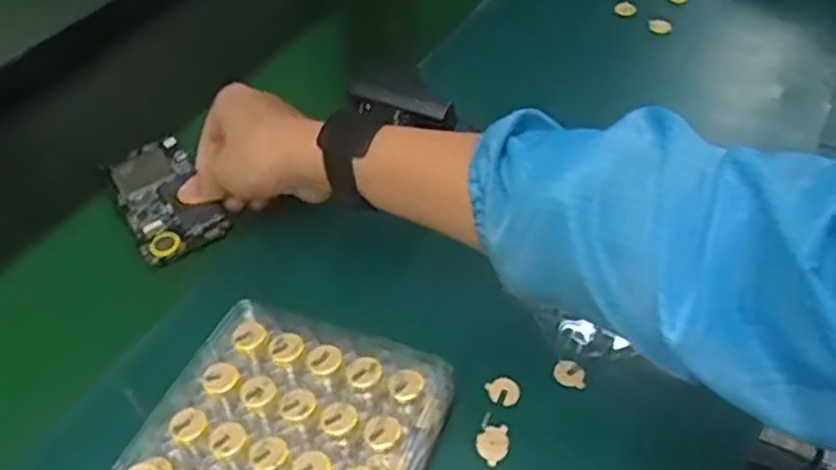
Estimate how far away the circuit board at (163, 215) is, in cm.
57.4
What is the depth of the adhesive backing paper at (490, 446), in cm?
42.9
